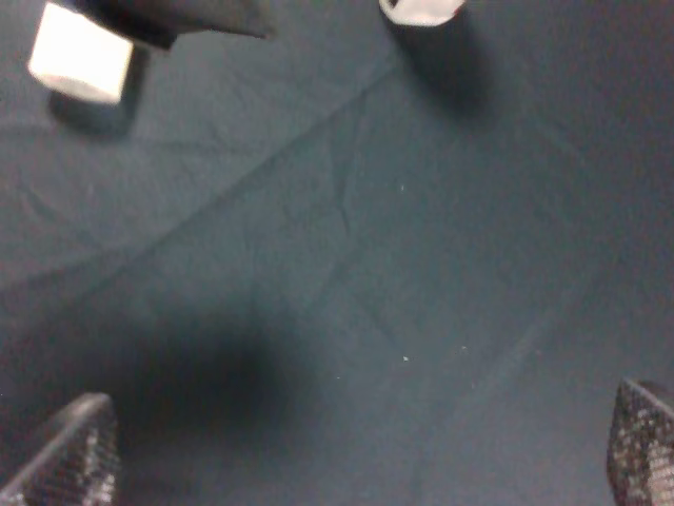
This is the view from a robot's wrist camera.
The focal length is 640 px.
Question: When you look at this photo, can you tell me which of the two, the surface at (x=603, y=98) or the surface at (x=94, y=194), is positioned farther away from the camera that took it?
A: the surface at (x=603, y=98)
B: the surface at (x=94, y=194)
Answer: A

Question: depth of the surface at (x=317, y=234)
A: 0.437 m
B: 0.905 m
C: 0.629 m
Answer: A

Question: Give the depth of the surface at (x=47, y=171) relative to the camera.
A: 0.878 m
B: 0.408 m
Answer: B

